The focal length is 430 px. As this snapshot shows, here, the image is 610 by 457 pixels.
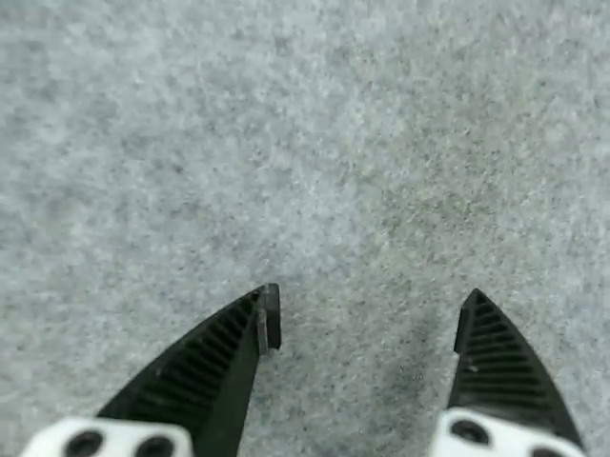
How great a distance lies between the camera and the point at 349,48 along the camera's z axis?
120mm

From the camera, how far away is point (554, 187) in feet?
0.475

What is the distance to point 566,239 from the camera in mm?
149

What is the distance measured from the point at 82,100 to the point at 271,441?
4.28 inches

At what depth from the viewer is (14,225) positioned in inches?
4.17

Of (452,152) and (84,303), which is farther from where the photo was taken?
(452,152)

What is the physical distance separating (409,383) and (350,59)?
102 mm

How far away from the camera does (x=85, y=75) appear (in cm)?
10.5

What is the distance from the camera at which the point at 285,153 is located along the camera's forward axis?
0.394 feet

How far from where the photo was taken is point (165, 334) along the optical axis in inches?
4.70

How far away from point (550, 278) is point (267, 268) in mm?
100

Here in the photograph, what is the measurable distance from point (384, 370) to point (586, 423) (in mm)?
94

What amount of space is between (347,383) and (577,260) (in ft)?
0.300

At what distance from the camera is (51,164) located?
106 millimetres

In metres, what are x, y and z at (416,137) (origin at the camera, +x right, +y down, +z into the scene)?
(0.036, -0.026, 0.129)

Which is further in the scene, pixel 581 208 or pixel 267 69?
pixel 581 208

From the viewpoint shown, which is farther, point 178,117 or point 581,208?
point 581,208

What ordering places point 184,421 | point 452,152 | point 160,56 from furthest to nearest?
point 452,152 > point 160,56 > point 184,421

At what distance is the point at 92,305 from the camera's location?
0.372 feet

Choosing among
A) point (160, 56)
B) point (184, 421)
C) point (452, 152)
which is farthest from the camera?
point (452, 152)

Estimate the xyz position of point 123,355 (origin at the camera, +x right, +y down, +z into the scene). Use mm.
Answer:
(-46, 35, 118)

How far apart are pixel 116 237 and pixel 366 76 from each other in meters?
0.081

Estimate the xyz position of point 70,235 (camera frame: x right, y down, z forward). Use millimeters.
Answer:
(-56, 3, 109)
